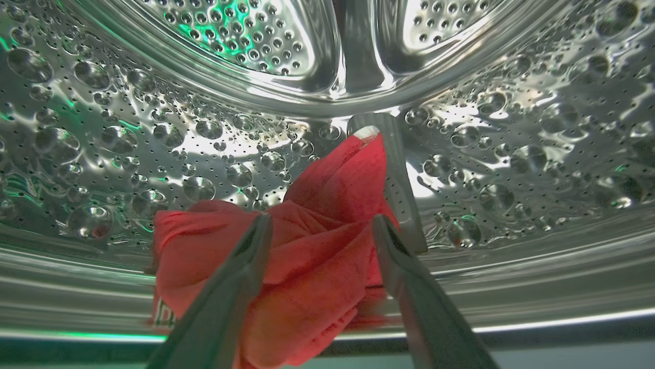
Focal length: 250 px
(1) Checking: how far is the point at x=439, y=162 from my camera right now?
Solution: Estimated at 10.8in.
(2) In this picture, how far from the camera is the point at x=440, y=177?
Solution: It's 10.5in away.
(3) Measure how far the point at x=440, y=177 and the point at x=439, y=162 are from each other.
Solution: Around 0.7in, point to point.
